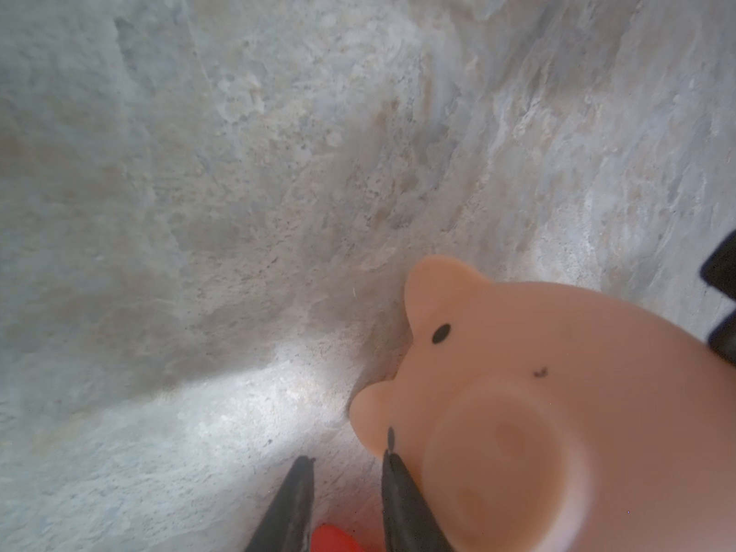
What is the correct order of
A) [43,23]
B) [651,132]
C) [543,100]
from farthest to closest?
[651,132] → [543,100] → [43,23]

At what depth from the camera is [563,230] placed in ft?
0.581

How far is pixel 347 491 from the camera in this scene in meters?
0.144

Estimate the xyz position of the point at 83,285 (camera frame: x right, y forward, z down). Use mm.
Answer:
(-78, 79, 2)

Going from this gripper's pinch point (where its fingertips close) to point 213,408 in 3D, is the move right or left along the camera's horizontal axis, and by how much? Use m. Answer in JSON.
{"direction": "left", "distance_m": 0.049}

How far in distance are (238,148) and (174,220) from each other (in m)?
0.027

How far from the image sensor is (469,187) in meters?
0.138

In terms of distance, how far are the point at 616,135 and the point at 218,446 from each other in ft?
0.786

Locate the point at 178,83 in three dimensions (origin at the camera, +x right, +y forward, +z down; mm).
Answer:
(-50, 81, -47)

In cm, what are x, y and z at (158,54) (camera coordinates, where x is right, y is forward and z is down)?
(-5.3, 7.7, -5.3)

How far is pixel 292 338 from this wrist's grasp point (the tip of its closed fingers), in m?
0.045

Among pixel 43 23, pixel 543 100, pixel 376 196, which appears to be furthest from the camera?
pixel 543 100

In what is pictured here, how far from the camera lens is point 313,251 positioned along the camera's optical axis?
0.109m

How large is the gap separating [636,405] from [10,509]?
167mm

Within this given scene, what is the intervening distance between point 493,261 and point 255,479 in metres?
0.141

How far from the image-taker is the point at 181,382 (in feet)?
0.318

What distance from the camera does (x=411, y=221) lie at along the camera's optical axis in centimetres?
12.7

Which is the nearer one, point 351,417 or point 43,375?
point 43,375

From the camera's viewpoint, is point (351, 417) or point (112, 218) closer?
point (112, 218)

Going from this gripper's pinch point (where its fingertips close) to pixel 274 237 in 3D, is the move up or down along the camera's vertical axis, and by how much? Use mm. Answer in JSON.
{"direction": "up", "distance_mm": 67}

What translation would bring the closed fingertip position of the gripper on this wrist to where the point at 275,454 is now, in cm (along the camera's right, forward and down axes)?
(-3.2, 2.8, 1.4)

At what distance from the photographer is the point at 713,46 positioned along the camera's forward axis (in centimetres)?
20.3

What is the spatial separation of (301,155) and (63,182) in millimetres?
62

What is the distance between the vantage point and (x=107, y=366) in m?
0.086

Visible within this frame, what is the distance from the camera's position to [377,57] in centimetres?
10.5

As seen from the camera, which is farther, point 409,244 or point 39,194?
point 409,244
